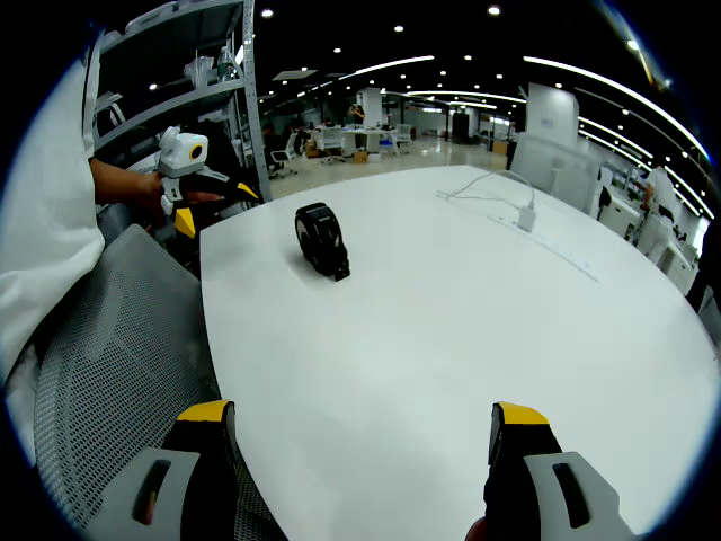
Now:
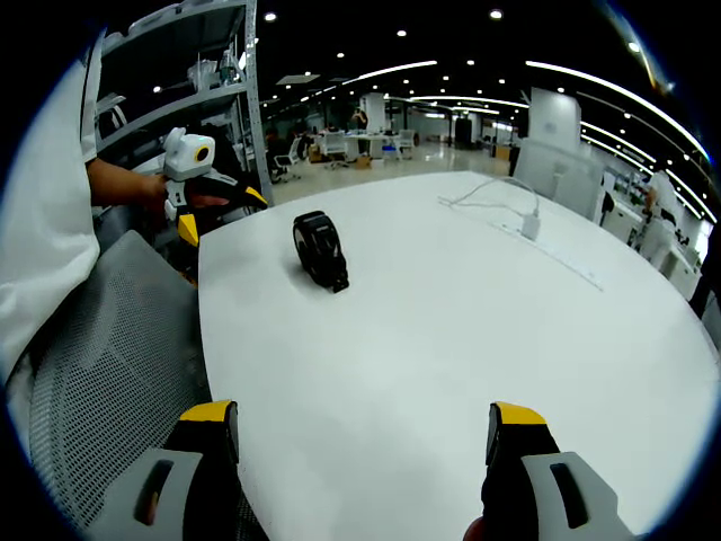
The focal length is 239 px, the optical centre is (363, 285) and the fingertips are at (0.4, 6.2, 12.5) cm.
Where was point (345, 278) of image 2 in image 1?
[346, 267]
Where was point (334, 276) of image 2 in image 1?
[335, 265]
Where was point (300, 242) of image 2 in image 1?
[302, 233]
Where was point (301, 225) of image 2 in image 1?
[303, 217]
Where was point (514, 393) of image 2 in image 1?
[515, 393]
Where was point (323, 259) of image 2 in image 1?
[325, 249]
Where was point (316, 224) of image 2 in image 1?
[318, 215]
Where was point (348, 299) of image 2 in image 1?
[349, 290]
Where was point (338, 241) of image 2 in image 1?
[339, 232]
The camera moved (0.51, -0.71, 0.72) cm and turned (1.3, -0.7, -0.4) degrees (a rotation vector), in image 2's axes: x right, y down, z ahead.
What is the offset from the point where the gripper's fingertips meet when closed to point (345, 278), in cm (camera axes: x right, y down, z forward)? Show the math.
Match in image 1: (346, 267)
Lens distortion: small
With the camera's turn undone = (346, 267) rotated by (-1.3, 0.7, 0.4) degrees = (349, 272)
Shift in y = 272 - 278 = -6 px, too small to triangulate
Estimated depth ~ 30.4 cm
Right of the camera = (x - centre x) * depth / focal length = (345 - 363) * 30.4 / 239 = -2.3 cm
Down from the camera = (y - centre y) * depth / focal length = (278 - 285) * 30.4 / 239 = -0.9 cm
Offset = (right, down, depth) - fingertips = (-2.3, -0.9, 30.4) - (0.4, 6.2, 12.5) = (-2.7, -7.1, 17.9) cm
If I closed now, would that point be between the fingertips? no
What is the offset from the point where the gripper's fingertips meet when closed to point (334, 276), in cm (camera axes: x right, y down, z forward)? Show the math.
Match in image 1: (335, 265)
Lens distortion: small
With the camera's turn undone = (335, 265) rotated by (-1.3, 0.7, 0.4) degrees = (338, 270)
Shift in y = 270 - 276 = -6 px, too small to triangulate
Estimated depth ~ 29.8 cm
Right of the camera = (x - centre x) * depth / focal length = (334 - 363) * 29.8 / 239 = -3.6 cm
Down from the camera = (y - centre y) * depth / focal length = (276 - 285) * 29.8 / 239 = -1.1 cm
Offset = (right, down, depth) - fingertips = (-3.6, -1.1, 29.8) - (0.4, 6.2, 12.5) = (-4.0, -7.3, 17.3) cm
If I closed now, would that point be between the fingertips? no
